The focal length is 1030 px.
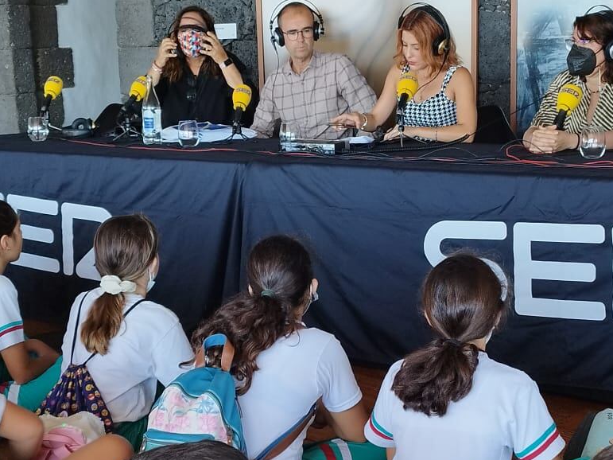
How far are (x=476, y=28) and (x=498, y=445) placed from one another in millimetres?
3272

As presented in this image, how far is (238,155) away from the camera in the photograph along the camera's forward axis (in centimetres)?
352

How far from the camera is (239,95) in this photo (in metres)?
3.96

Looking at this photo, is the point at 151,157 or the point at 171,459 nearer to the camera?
the point at 171,459

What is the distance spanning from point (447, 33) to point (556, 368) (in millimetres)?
1580

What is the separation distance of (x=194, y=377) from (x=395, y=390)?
15.1 inches

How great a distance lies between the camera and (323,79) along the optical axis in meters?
4.40

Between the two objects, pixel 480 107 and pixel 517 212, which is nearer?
pixel 517 212

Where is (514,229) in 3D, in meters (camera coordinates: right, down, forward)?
(0.59, 0.00, 2.89)

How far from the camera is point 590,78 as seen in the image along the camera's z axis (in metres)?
3.75

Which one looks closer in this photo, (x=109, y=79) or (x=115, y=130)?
(x=115, y=130)

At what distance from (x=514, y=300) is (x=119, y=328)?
116 centimetres

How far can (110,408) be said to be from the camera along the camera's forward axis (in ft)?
8.27

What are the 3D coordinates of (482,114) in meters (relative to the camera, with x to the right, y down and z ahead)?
(0.74, -0.49, 4.35)

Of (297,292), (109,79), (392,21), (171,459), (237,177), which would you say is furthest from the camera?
(109,79)

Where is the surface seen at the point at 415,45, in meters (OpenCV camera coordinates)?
(0.42, -0.70, 3.94)

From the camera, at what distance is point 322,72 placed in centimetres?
441

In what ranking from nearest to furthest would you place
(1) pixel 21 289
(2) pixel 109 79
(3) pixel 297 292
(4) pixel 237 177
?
1. (3) pixel 297 292
2. (4) pixel 237 177
3. (1) pixel 21 289
4. (2) pixel 109 79

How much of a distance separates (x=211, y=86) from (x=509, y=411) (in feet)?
10.2

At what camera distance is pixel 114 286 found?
241 cm

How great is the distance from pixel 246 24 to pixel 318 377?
3647 millimetres

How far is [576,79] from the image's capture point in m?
3.83

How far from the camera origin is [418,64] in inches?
158
